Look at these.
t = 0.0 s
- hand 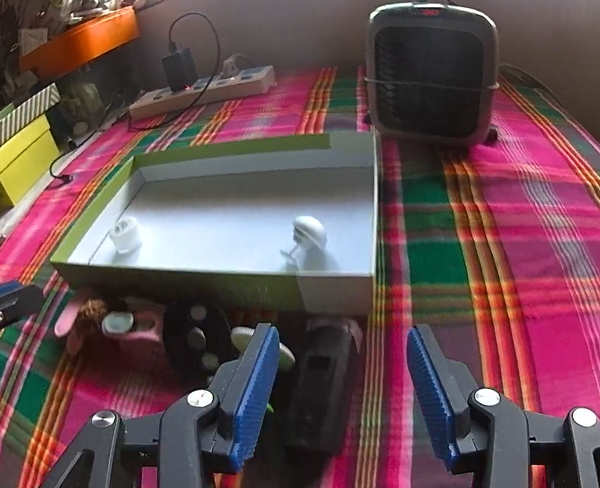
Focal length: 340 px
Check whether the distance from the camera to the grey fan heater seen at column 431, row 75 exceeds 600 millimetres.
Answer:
no
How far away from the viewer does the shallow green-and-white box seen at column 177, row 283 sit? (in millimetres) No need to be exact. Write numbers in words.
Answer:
one hundred eighty-nine millimetres
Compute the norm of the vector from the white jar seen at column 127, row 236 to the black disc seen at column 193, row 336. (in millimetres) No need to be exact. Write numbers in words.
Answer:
one hundred thirty millimetres
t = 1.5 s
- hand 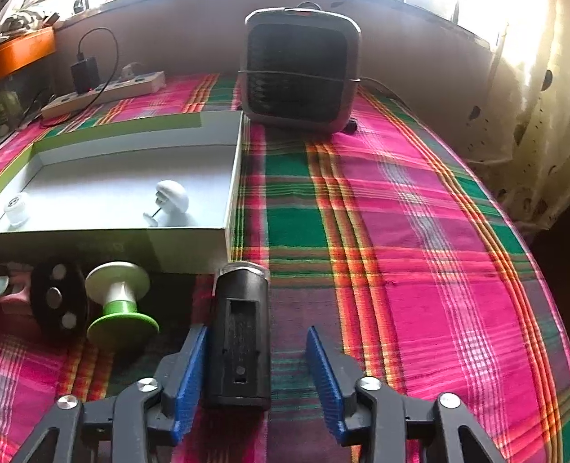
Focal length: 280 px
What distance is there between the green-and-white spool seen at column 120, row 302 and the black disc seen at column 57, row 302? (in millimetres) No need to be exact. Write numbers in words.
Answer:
thirty-nine millimetres
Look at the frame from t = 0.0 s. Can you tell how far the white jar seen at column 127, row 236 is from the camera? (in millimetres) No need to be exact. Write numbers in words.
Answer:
two hundred forty-eight millimetres
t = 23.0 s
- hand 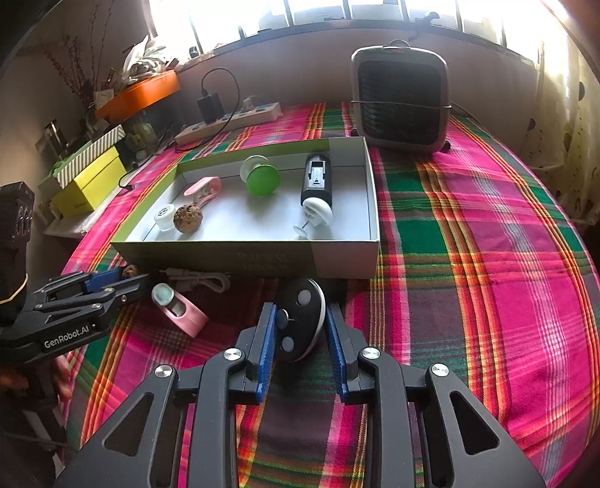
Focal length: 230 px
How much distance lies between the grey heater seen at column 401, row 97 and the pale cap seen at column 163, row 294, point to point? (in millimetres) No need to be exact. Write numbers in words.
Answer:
two hundred ninety-one millimetres
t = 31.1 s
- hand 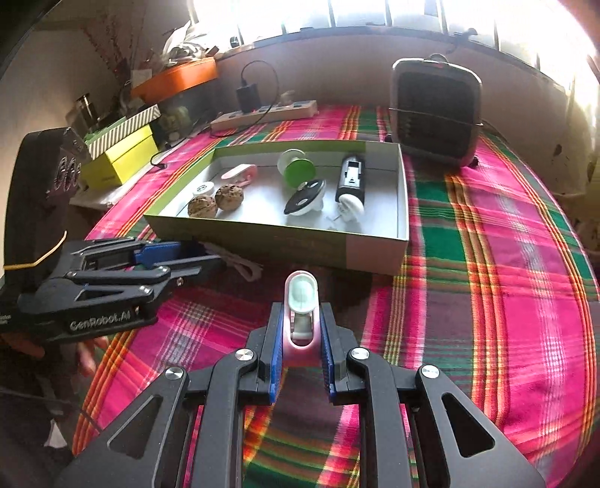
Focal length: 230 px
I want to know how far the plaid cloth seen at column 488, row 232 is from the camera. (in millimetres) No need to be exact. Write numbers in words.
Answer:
one hundred fifty-eight millimetres
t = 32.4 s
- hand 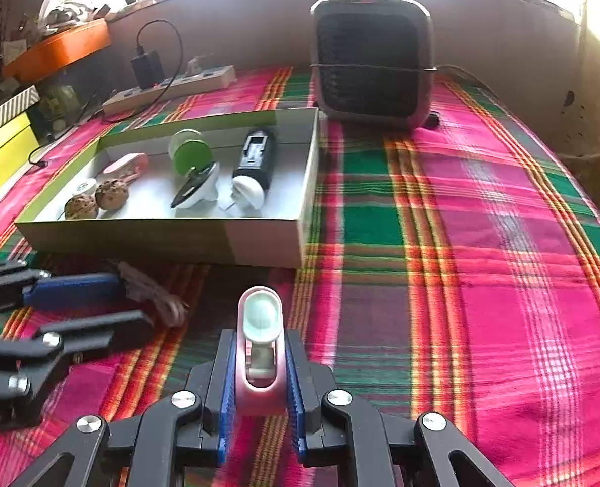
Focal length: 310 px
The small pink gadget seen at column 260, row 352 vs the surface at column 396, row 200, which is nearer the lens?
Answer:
the small pink gadget seen at column 260, row 352
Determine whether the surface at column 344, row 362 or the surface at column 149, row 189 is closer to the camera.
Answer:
the surface at column 344, row 362
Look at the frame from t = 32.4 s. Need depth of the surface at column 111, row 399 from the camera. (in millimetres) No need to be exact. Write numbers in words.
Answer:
one hundred eighteen millimetres
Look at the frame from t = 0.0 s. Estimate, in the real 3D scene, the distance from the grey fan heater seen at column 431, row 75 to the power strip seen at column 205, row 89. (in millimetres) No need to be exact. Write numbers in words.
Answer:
three hundred twenty-nine millimetres
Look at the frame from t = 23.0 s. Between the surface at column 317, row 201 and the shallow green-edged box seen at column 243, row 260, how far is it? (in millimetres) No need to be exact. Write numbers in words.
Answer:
sixty-six millimetres
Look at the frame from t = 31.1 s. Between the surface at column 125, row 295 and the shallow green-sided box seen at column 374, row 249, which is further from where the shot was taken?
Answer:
the shallow green-sided box seen at column 374, row 249
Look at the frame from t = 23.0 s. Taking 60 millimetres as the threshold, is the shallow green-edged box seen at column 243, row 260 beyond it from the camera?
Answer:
yes
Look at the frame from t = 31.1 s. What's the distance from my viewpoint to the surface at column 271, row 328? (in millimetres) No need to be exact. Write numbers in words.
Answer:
ninety-six millimetres
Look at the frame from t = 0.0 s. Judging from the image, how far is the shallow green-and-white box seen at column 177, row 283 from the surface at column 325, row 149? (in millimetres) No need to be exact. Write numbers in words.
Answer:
one hundred sixty millimetres
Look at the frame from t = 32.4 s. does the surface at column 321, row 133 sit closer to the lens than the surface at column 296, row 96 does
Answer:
yes
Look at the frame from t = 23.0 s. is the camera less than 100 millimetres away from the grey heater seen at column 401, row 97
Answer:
no
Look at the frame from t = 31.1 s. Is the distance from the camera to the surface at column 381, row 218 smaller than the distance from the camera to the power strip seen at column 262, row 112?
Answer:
yes
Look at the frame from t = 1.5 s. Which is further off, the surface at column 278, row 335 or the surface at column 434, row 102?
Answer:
the surface at column 434, row 102
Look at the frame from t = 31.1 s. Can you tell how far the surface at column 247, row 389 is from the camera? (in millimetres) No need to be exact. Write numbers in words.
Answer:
sixty-five millimetres
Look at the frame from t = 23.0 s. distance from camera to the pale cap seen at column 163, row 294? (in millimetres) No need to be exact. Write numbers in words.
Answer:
one hundred forty millimetres
